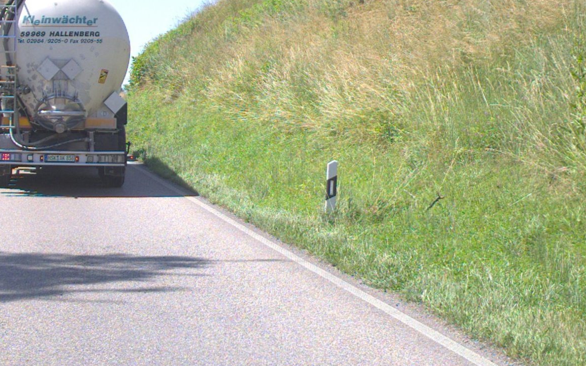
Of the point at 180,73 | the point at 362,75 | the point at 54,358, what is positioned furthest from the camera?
the point at 180,73

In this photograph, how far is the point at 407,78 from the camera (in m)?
28.8

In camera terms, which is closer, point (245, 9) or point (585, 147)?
point (585, 147)

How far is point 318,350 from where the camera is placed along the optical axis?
436 inches

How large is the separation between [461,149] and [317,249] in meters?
5.90

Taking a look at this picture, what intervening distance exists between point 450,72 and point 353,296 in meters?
13.3

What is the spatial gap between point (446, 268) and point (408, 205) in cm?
612

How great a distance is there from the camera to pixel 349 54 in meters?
35.0

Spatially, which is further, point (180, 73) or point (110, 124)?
point (180, 73)

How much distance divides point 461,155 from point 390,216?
2980 mm

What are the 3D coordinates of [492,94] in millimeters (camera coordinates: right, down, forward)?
(2951, -1311, 25361)

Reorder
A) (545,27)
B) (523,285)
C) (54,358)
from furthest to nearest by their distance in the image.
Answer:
1. (545,27)
2. (523,285)
3. (54,358)

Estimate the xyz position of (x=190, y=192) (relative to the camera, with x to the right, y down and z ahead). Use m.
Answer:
(-1.75, 0.17, 29.00)

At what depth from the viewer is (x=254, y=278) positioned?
1582cm

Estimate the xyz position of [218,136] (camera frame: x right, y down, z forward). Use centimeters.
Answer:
(-176, -109, 4043)

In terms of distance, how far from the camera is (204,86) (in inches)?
2032

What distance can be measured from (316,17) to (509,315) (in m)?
34.1

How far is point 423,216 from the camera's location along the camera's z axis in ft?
66.1

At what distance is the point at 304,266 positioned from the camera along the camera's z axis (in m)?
16.8

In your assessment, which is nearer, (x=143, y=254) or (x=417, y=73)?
(x=143, y=254)

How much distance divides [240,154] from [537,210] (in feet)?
57.6

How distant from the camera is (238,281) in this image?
15.6 metres

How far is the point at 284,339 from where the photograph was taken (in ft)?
38.2
